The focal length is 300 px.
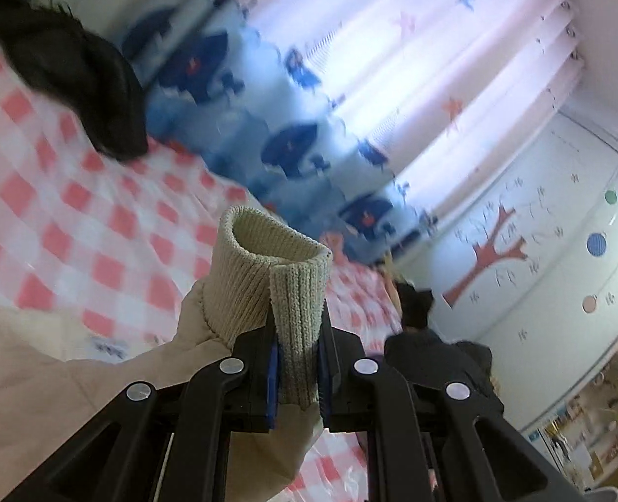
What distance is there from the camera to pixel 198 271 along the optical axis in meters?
0.596

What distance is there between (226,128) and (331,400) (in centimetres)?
88.5

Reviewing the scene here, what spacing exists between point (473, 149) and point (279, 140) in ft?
2.956

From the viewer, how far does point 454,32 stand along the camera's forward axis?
782mm

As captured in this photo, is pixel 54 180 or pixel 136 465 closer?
pixel 136 465

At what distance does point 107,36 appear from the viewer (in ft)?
1.672

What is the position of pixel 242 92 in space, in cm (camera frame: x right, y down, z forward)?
(-18.5, -44.9, 76.0)

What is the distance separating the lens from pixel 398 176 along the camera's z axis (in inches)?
46.44

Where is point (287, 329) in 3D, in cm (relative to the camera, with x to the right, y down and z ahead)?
(-0.7, 2.6, 9.6)

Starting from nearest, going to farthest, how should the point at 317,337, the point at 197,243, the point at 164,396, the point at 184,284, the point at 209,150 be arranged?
the point at 164,396
the point at 317,337
the point at 184,284
the point at 197,243
the point at 209,150

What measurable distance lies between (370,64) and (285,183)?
0.510 metres

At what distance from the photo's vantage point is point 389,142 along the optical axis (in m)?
1.051

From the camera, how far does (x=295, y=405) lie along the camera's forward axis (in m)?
0.103

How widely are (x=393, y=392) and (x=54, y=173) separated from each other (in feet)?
1.828

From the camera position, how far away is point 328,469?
0.444 metres

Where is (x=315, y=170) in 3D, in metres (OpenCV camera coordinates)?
(0.025, -0.284, 1.047)

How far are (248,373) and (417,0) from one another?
1092mm

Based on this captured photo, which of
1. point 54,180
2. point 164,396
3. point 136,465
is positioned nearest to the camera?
point 136,465

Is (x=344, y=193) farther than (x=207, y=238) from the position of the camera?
Yes

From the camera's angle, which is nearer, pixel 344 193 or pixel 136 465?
pixel 136 465

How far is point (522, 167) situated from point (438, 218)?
711mm

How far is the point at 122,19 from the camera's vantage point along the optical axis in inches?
19.69

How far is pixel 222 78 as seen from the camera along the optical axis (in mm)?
711
